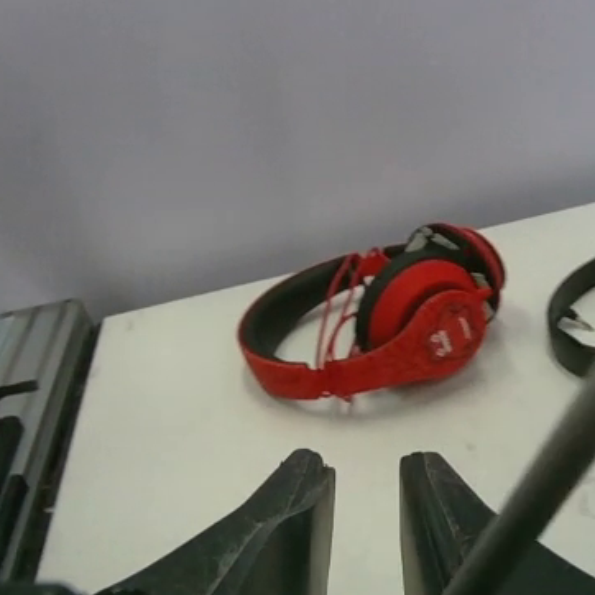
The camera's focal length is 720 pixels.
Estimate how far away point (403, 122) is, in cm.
65.5
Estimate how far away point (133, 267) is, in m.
0.693
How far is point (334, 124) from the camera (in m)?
0.645
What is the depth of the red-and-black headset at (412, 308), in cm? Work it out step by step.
Actual size ~ 18.8 cm
Edge pixels: (250, 366), (503, 277)
Apparent size = sqrt((503 - 250)**2 + (366 - 277)**2) = 268 px
Distance = focal length * actual size / apparent size = 720 * 18.8 / 268 = 50.5 cm
